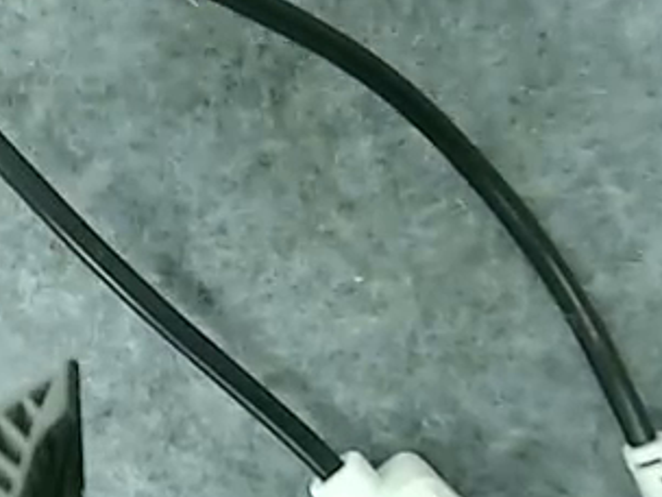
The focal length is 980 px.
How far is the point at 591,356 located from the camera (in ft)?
0.603

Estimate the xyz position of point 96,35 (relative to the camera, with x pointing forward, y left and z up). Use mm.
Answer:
(165, 40, 37)

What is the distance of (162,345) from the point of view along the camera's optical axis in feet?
0.588

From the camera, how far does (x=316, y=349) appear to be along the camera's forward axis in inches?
7.17

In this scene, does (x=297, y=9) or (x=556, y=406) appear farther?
(x=556, y=406)

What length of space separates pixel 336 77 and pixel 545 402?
2.79 inches

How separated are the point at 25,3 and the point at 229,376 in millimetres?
74

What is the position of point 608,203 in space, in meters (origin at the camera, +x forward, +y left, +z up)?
(0.182, -0.048, 0.008)

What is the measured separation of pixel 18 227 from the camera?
0.562 ft

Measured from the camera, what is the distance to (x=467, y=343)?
0.185 metres

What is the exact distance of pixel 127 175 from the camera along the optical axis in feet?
0.562

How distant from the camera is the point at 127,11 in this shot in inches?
6.50

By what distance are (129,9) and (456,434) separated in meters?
0.097

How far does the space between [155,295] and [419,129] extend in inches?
2.12

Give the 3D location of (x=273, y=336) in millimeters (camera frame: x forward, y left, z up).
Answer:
(181, 11, -16)

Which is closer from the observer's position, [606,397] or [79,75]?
[79,75]

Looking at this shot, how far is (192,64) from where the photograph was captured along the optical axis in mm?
168

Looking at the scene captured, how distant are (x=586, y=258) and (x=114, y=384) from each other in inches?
3.46

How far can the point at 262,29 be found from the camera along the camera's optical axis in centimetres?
16.8

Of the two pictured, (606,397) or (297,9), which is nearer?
(297,9)
